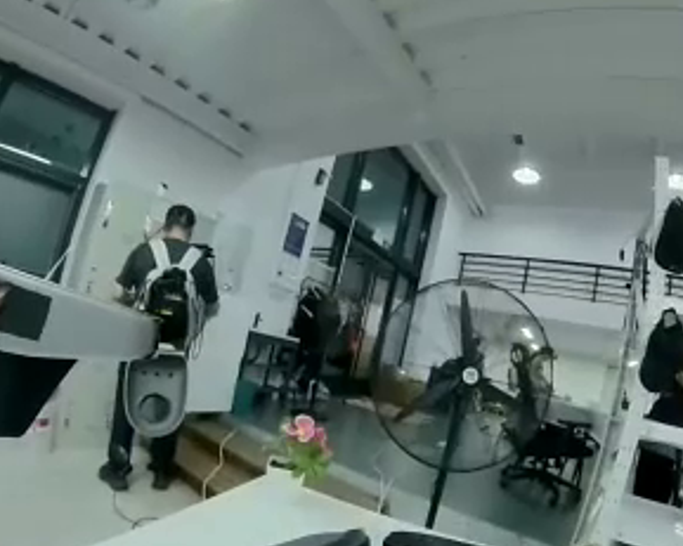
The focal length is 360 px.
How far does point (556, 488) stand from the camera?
192.8 centimetres

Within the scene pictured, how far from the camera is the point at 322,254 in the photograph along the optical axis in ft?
16.268

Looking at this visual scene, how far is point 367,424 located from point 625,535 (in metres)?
3.090

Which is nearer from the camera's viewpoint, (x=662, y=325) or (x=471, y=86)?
(x=662, y=325)

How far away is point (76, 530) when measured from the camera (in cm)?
118.1

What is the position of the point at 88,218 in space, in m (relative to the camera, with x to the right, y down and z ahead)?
(-1.793, -0.455, 2.357)

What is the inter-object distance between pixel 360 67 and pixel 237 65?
3.061 feet

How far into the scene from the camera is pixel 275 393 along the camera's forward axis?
3.848 m

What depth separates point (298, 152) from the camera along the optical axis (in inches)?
127.10

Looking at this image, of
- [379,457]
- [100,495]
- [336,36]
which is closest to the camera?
[100,495]

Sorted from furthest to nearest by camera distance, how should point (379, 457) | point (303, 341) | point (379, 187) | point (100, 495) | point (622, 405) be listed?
point (379, 187) > point (303, 341) > point (379, 457) > point (100, 495) > point (622, 405)

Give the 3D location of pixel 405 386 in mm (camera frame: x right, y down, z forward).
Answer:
(252, 446, 1346)

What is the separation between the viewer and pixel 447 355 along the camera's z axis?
1358 mm

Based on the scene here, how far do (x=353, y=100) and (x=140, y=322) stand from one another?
9.547 feet

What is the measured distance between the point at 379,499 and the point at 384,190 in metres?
5.101

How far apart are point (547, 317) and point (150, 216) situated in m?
6.399

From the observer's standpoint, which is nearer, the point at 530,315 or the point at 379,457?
the point at 530,315

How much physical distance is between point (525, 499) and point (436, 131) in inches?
105.37

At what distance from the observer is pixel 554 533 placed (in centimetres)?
146.5

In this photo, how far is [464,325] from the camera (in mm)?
1337

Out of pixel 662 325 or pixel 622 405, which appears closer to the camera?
pixel 662 325

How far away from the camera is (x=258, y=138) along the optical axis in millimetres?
3563

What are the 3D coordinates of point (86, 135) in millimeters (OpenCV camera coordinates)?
(-2117, -1226, 2723)
